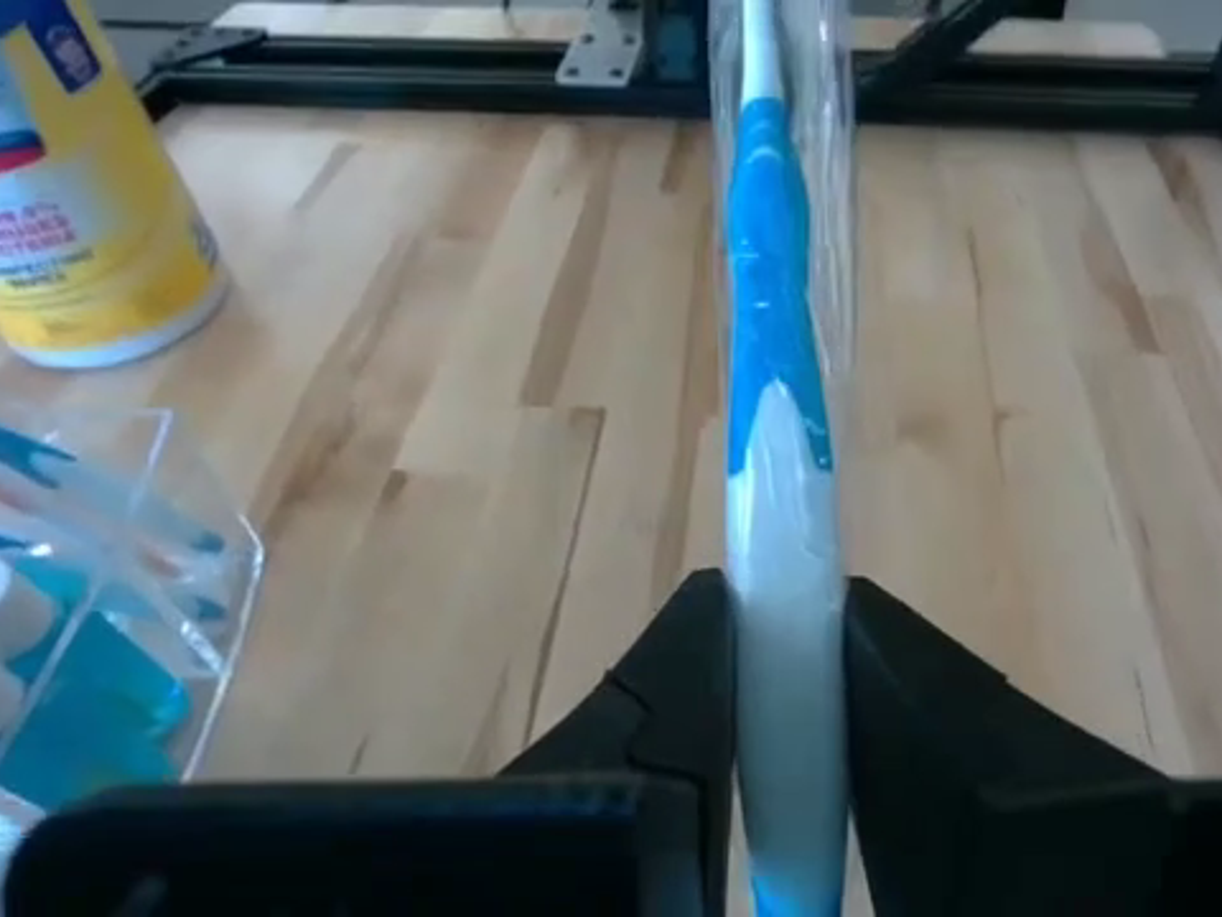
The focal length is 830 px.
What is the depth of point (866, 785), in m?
0.084
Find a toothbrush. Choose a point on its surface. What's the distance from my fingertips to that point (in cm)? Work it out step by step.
Where the fingertips would meet: at (781, 610), depth ~ 11.0 cm
Toothbrush: at (785, 571), depth ~ 9.6 cm
Ahead = object depth - fingertip depth = 9.6 - 11.0 = -1.4 cm
Right of the fingertips ~ -0.1 cm
Down from the fingertips ~ -0.7 cm
Total distance = sqrt(ahead**2 + right**2 + down**2) = sqrt((-1.4)**2 + (-0.1)**2 + (-0.7)**2) = 1.6 cm
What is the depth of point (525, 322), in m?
0.422
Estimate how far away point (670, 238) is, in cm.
46.7
